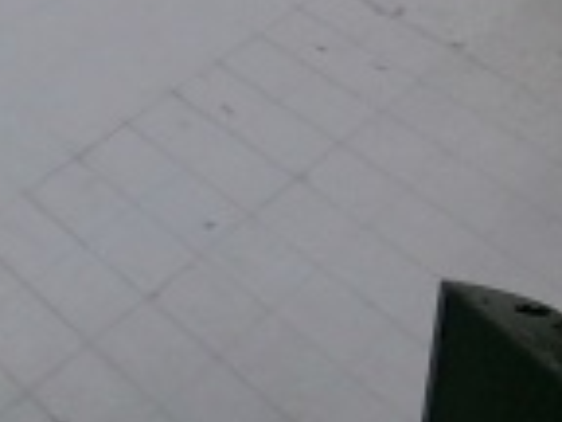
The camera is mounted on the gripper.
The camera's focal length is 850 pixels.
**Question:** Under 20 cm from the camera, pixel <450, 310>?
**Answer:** Yes

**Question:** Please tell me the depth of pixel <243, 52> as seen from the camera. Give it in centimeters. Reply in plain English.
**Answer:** Pixel <243, 52> sits 27.8 cm from the camera.

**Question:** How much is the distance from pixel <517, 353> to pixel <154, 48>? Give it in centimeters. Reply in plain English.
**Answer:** The distance of pixel <517, 353> from pixel <154, 48> is about 20.1 cm.

